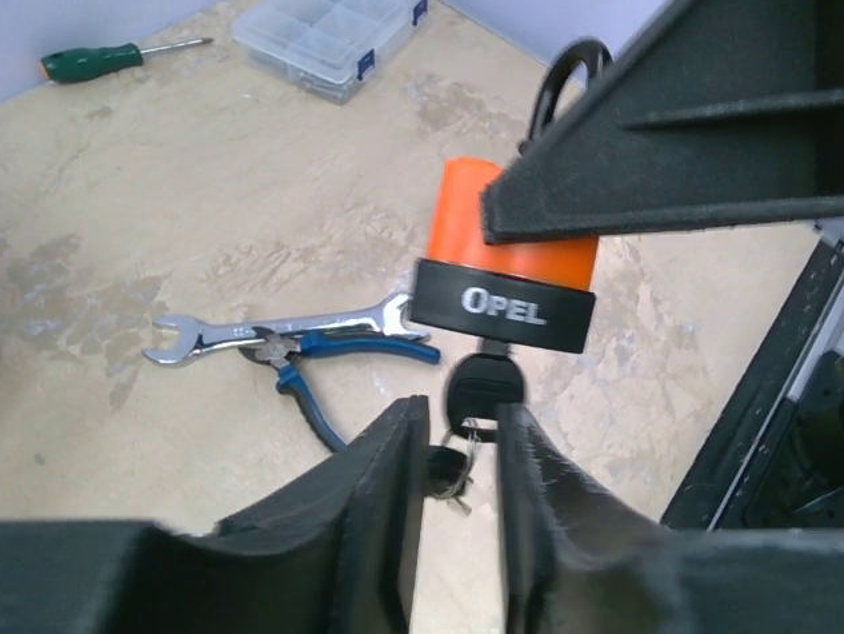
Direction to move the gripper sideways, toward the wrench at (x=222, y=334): left.
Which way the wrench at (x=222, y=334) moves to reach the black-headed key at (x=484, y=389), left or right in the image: right.
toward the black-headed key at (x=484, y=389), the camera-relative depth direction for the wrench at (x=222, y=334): closer
